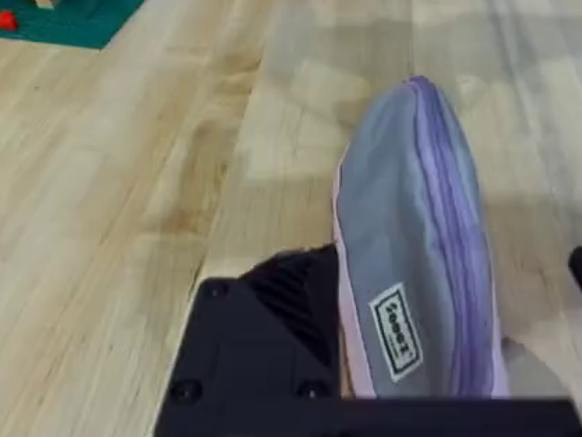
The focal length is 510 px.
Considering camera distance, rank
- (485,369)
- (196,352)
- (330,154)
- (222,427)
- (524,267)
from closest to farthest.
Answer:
(222,427), (196,352), (485,369), (524,267), (330,154)

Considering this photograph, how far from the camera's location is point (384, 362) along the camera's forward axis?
0.23 m

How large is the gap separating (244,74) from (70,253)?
0.692 ft

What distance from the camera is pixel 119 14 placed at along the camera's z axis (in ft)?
1.69

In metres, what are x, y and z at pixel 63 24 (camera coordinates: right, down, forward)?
(-0.212, -0.183, 0.502)

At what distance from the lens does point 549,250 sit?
0.31m

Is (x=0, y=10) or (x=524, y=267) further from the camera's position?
(x=0, y=10)

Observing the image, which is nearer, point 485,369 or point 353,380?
point 485,369

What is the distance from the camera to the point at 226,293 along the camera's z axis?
138 millimetres

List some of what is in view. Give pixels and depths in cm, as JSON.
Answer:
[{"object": "bag", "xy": [415, 243], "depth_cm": 21.3}]

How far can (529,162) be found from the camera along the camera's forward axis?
36.2 cm

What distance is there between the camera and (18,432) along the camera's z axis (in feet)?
0.85

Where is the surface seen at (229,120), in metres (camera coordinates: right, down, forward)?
(-0.047, -0.077, 0.407)

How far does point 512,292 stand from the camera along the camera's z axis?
0.29m

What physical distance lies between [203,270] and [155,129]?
0.14 m

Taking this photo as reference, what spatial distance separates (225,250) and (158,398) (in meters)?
0.10

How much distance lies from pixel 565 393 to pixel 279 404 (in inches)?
8.46

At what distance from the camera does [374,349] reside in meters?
0.23
